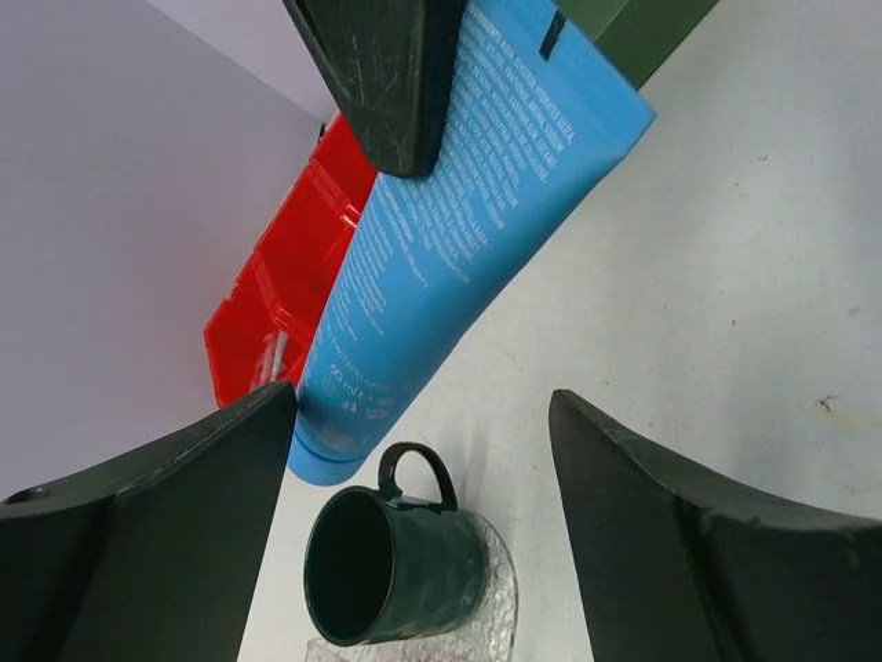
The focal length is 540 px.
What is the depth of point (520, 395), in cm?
38.2
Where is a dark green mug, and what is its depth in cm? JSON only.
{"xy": [396, 564], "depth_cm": 29.1}
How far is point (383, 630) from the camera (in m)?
0.293
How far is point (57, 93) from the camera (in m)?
0.573
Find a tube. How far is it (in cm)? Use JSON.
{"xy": [540, 124], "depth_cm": 7.8}
